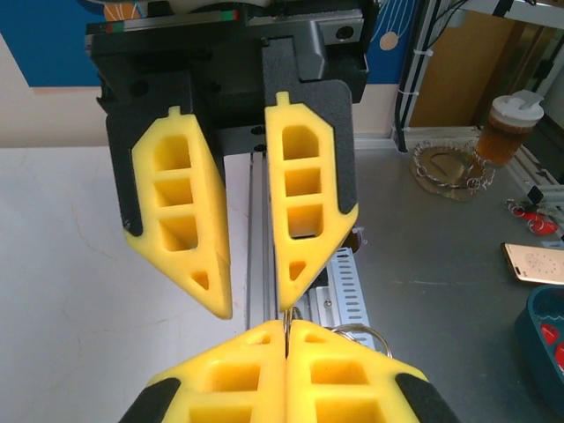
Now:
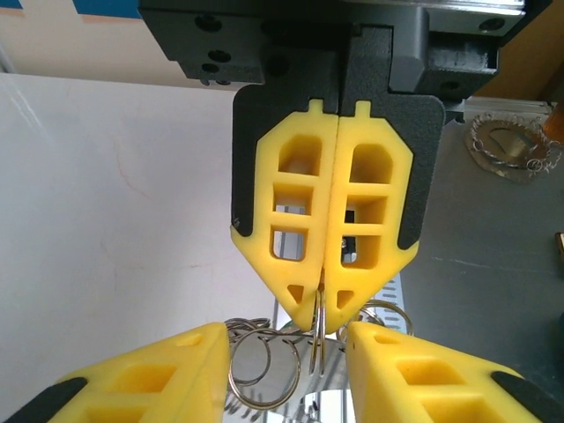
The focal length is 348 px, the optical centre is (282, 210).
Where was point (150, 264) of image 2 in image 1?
[115, 325]
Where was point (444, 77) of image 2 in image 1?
moved
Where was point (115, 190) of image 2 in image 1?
[76, 254]
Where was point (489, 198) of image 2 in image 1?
[438, 219]
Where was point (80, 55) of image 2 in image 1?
[34, 125]
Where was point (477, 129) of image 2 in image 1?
[418, 156]
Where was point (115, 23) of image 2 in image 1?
[67, 92]
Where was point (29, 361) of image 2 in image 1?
out of view
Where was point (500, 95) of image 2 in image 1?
[438, 123]
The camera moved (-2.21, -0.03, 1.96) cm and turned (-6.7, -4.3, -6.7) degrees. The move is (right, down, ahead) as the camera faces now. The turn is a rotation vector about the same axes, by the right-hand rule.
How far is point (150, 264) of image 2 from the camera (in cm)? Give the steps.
Same point in image 1: (115, 325)
Lens distortion: small
Without the rotation = (115, 325) rotated by (6.7, 4.3, 6.7) degrees = (141, 261)
Parallax in x = 141 - 150 = -9 px, too small to triangulate
Depth ≈ 49.1 cm
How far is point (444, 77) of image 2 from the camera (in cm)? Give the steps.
Same point in image 1: it moved, so can't triangulate
Depth ≈ 10.5 cm
